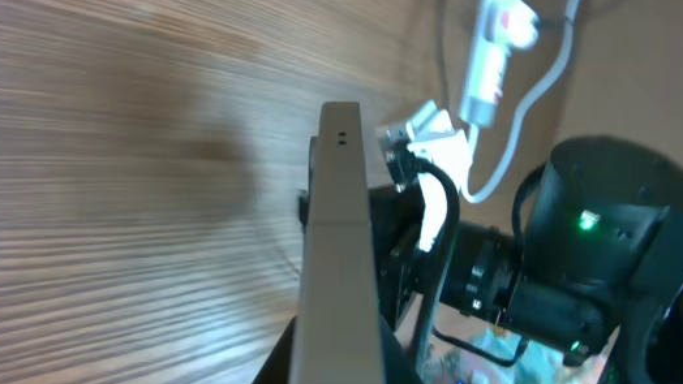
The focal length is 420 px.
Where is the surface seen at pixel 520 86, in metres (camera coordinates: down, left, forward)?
(-0.167, -0.284, 0.668)

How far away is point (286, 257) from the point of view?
1.260 feet

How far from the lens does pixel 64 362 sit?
0.865 feet

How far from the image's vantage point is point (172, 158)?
0.283 metres

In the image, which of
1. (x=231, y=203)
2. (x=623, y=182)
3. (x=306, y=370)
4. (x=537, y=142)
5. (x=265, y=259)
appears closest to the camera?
(x=306, y=370)

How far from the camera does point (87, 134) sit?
0.793 ft

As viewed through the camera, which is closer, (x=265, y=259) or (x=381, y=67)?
(x=265, y=259)

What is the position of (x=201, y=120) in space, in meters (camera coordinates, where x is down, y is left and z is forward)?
(-0.050, 0.097, 0.291)

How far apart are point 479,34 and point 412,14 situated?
5.52 inches

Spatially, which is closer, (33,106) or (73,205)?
(33,106)

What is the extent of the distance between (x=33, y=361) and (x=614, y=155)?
34.0 centimetres

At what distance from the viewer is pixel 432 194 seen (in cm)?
24.8

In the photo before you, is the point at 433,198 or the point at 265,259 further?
the point at 265,259

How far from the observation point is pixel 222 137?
12.06 inches

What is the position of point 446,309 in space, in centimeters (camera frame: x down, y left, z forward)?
(18.3, -16.4, 66.3)

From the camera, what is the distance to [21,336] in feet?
0.795

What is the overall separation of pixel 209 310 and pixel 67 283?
11.0cm

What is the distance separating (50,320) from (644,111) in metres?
0.929

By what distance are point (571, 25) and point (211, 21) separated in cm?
72.2

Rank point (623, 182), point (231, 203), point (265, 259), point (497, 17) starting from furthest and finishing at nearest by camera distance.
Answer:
point (497, 17) → point (265, 259) → point (231, 203) → point (623, 182)

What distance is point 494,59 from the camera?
52.9cm

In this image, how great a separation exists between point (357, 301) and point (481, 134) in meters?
0.580

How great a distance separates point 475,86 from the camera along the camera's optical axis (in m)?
0.535
